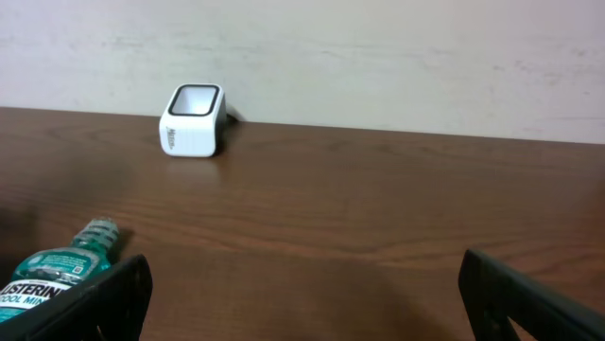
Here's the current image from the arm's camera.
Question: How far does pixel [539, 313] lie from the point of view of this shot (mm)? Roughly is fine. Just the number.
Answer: 63

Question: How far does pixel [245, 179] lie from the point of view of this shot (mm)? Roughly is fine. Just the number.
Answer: 441

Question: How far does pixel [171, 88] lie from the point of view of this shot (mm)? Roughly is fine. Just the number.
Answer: 592

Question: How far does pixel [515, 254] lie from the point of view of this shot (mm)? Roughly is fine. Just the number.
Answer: 331

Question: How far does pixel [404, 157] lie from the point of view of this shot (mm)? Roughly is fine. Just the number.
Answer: 508

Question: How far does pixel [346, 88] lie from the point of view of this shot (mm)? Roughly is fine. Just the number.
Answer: 552

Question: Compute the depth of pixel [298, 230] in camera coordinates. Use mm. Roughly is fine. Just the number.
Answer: 355

